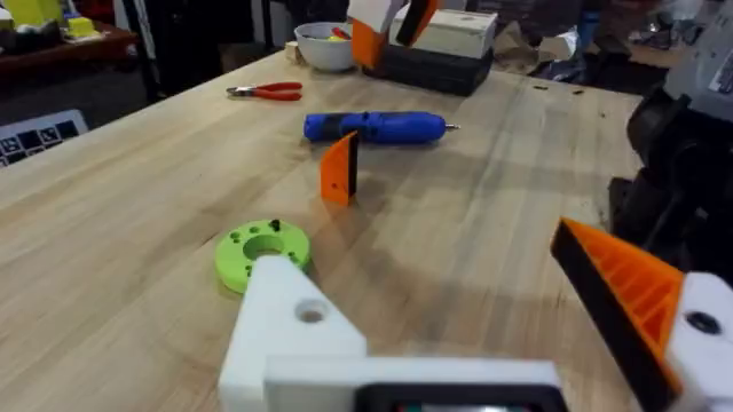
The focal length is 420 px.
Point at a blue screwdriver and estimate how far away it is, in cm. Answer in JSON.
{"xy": [387, 127], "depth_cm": 59.0}
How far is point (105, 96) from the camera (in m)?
2.927
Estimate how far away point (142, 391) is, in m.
0.296
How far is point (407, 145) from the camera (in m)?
0.615
